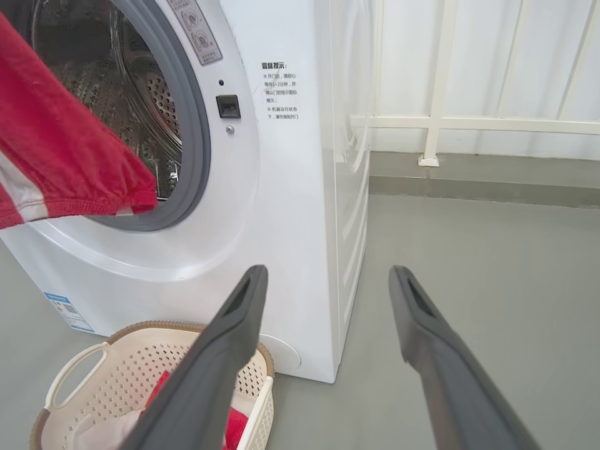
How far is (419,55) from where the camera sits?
1061mm

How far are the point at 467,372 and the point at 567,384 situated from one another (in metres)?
0.66

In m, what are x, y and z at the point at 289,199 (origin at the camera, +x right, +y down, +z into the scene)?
(-0.013, -0.028, 0.342)

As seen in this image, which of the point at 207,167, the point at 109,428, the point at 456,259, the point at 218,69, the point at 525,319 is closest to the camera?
the point at 218,69

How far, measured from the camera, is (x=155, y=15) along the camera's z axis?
304 mm

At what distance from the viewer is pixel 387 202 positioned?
3.681 ft

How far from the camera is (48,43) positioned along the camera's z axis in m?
0.50

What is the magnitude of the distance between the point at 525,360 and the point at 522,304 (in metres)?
0.16

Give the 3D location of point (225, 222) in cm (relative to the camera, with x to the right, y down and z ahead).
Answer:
(-9.9, -0.2, 41.0)

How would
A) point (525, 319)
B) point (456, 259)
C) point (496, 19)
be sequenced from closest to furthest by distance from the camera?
1. point (525, 319)
2. point (456, 259)
3. point (496, 19)

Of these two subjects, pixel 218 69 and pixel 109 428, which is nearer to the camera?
pixel 218 69

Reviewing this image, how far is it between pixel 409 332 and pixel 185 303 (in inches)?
19.00

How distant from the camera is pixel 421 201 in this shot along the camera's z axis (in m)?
1.10

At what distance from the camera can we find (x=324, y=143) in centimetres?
31.0

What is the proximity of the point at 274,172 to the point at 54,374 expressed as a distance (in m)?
0.68

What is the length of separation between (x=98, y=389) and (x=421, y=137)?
124.0cm

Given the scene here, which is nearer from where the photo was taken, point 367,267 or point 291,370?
point 291,370

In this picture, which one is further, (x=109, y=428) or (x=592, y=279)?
(x=592, y=279)

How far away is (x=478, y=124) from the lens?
1089mm

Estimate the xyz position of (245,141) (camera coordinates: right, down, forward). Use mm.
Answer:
(-59, -89, 342)

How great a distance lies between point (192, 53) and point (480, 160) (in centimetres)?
119.1

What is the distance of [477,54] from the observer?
101.1 cm

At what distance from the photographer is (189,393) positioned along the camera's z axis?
0.204 feet
